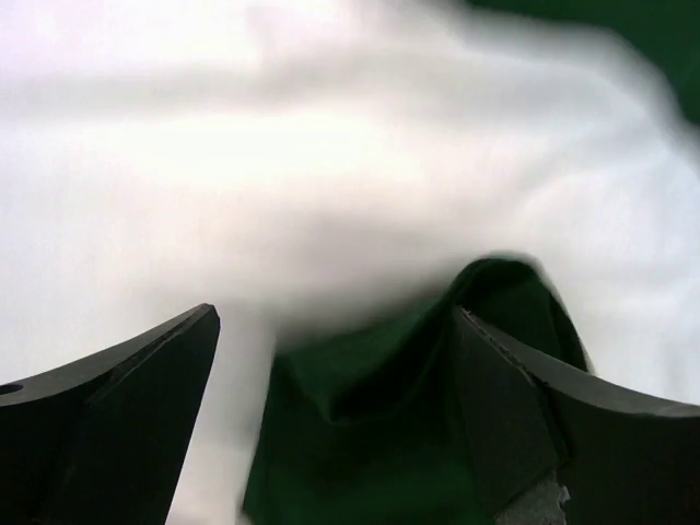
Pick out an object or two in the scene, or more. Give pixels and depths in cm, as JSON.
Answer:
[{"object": "bunched green sleeve", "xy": [394, 416], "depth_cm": 19.1}]

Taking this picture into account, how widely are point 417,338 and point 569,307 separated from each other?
70mm

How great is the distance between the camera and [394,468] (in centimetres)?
19.7

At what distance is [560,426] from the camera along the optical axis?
0.072 m

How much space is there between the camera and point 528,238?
0.186 m

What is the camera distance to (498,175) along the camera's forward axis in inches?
7.21

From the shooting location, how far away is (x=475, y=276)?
0.180 m

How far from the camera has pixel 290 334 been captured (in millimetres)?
197

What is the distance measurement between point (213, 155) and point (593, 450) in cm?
17.7

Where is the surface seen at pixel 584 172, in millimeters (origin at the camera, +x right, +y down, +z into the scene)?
(100, -41, 181)

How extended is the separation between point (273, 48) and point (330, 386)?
14.8cm

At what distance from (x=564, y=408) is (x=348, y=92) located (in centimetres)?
15.5

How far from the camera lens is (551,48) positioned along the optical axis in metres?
0.177

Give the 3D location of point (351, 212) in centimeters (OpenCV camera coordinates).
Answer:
(0.1, -2.5, 18.9)

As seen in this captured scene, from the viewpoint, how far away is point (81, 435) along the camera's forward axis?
0.075 m
